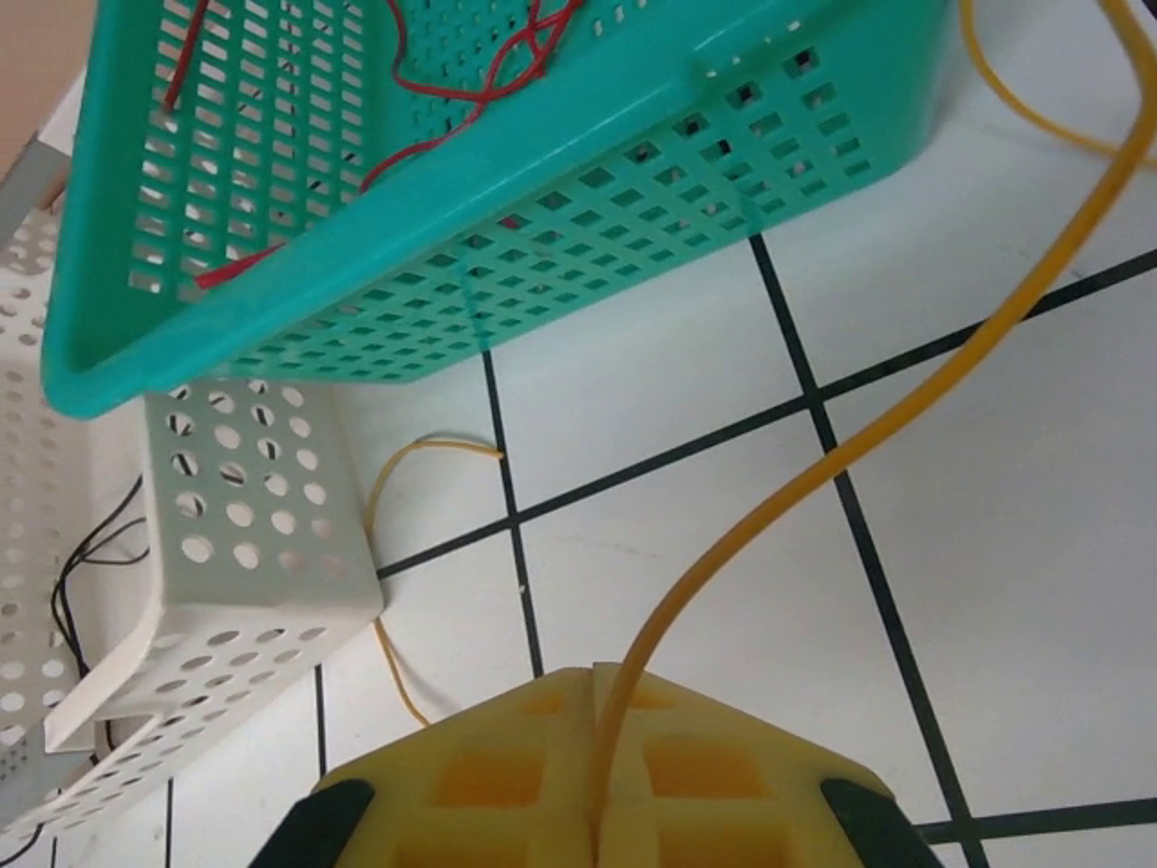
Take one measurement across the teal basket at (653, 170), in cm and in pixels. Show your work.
Physical size ≈ 21.8 cm
Opposite edges: (67, 208), (808, 208)
Size in the image = 808 - 67 = 741 px
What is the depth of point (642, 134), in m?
0.13
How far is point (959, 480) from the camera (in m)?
0.16
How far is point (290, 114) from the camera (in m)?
0.28
